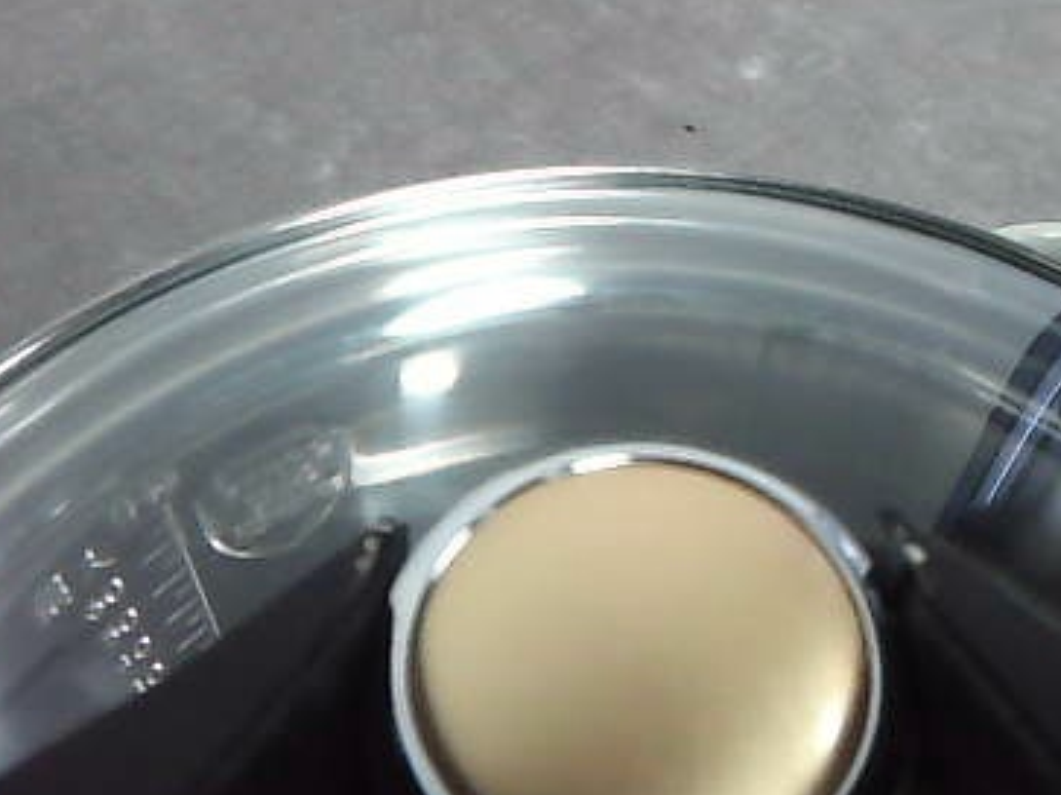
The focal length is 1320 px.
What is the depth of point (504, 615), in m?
0.109
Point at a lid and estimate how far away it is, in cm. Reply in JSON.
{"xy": [846, 378], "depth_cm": 20.3}
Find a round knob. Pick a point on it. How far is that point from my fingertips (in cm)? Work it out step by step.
Where the fingertips would meet: pixel (638, 559), depth ≈ 13.3 cm
Round knob: pixel (638, 647), depth ≈ 10.7 cm
Ahead = object depth − fingertip depth = 10.7 − 13.3 = -2.6 cm
Right of the fingertips ≈ 0.0 cm
Down from the fingertips ≈ 0.2 cm
Straight-line distance = √(ahead² + right² + down²) = √((-2.6)² + 0.0² + 0.2²) = 2.6 cm
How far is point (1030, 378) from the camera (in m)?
0.198
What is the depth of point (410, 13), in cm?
49.1
